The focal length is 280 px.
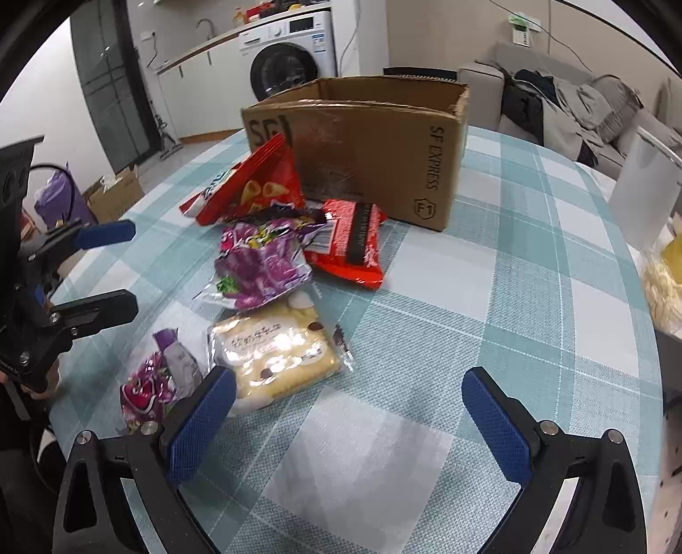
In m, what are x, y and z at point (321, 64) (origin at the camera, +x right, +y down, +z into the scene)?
(-0.105, -1.063, 1.070)

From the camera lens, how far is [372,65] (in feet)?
3.86

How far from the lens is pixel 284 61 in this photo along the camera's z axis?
44.30 inches

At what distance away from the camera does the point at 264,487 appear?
0.10 m

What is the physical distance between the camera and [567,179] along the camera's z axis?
0.26m

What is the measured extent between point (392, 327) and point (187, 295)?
0.15m

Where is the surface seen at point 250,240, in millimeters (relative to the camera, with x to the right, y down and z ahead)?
(-53, -22, 155)

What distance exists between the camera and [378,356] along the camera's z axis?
14.1 cm

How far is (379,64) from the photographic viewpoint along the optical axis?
1.25 meters

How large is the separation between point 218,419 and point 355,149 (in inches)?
7.14

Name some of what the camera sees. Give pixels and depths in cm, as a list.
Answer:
- flat red packet (352,240): 17.0 cm
- smaller purple candy bag (155,382): 11.7 cm
- cookie packet (276,349): 13.3 cm

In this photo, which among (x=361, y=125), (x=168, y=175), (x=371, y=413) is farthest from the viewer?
(x=168, y=175)

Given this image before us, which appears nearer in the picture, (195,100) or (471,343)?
(471,343)

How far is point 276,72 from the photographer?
1.21 metres

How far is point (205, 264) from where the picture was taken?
211 mm

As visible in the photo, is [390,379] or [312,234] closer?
[390,379]

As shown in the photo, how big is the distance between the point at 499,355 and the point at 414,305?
0.06 meters

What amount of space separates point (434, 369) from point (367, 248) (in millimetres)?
82
